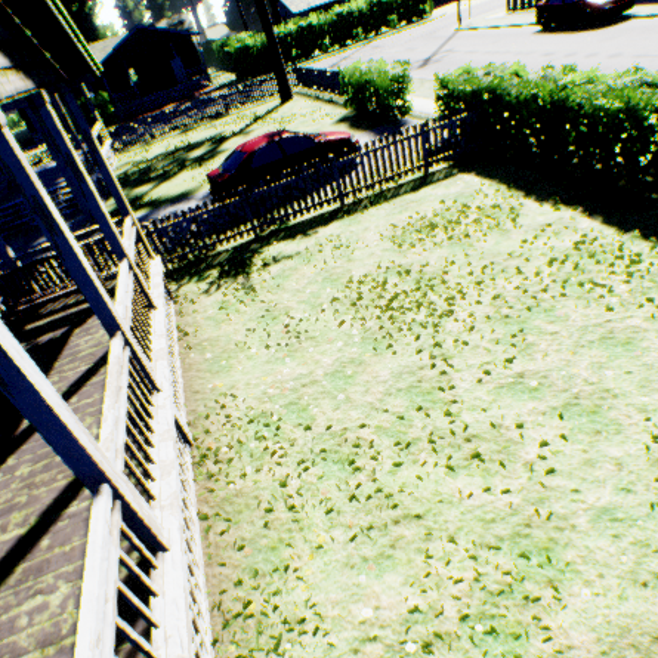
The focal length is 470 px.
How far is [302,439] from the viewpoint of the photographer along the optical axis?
20.6ft

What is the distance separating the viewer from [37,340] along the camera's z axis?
853 cm

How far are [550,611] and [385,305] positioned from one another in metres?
5.43

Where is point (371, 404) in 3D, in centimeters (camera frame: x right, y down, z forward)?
(59, 107, 656)

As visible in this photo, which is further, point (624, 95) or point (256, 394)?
point (624, 95)

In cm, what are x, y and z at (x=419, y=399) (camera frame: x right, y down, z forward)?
(121, 99, 642)

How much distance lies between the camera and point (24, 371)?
2.90 m

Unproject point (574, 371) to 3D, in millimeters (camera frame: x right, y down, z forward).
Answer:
(3133, 579, 6193)

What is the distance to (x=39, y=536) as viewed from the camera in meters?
4.60

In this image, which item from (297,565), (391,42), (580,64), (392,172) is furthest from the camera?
(391,42)

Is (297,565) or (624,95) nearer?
(297,565)

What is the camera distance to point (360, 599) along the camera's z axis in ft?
14.3

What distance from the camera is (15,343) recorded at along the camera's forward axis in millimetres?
2940

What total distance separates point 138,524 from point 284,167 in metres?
12.6

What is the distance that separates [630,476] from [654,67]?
54.8 feet

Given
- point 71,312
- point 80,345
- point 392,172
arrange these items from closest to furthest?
point 80,345, point 71,312, point 392,172

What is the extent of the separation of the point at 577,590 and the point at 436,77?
1448cm

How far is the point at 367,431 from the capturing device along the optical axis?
242 inches

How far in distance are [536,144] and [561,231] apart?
151 inches

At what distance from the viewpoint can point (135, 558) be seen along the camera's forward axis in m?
4.12

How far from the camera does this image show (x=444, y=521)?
485cm

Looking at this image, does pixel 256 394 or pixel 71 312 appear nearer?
pixel 256 394

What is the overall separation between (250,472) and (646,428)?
15.2 ft
